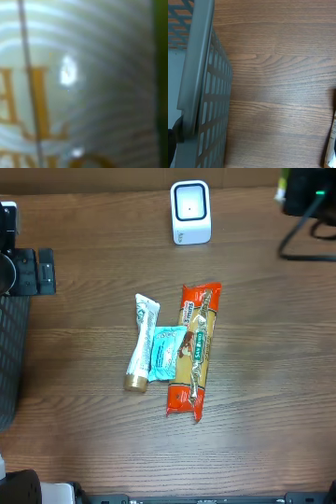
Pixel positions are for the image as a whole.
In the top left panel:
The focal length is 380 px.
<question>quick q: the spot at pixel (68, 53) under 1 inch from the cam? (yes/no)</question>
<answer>No.</answer>
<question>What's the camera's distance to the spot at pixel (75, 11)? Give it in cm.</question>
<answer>Roughly 5 centimetres.</answer>
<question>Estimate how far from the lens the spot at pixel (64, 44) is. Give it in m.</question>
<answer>Roughly 0.05 metres.</answer>
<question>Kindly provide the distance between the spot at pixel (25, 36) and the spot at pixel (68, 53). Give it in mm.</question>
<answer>Roughly 6 millimetres.</answer>
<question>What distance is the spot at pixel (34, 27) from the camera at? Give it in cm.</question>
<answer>Roughly 5 centimetres.</answer>
